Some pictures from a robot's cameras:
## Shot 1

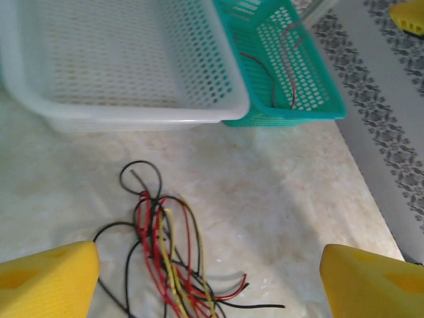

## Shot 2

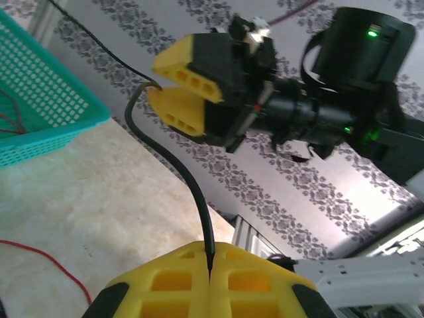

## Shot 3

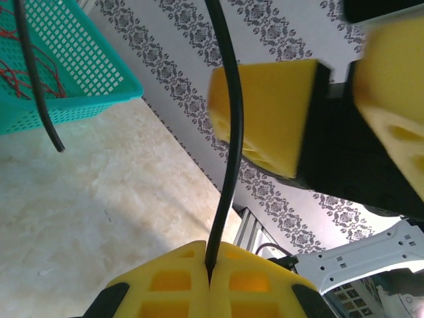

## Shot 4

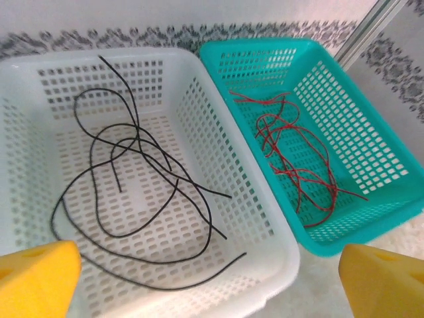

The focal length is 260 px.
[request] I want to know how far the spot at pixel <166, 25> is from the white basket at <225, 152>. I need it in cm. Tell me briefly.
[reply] About 23.1cm apart.
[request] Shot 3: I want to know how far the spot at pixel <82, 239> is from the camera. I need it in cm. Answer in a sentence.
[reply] It's about 34.3cm away.
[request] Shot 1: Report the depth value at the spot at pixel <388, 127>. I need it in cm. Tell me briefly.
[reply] Around 65.4cm.
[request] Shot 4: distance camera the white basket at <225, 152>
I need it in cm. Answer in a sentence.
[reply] It's about 34.9cm away.
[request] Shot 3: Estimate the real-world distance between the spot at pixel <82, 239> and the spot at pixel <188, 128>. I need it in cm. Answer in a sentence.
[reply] They're about 45.0cm apart.
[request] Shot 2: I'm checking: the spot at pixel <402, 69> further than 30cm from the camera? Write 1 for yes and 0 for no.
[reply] 1
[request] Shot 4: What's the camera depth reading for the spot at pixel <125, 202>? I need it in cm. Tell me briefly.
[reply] About 35.3cm.
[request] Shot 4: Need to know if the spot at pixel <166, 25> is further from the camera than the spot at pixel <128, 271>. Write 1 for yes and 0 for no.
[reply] 1
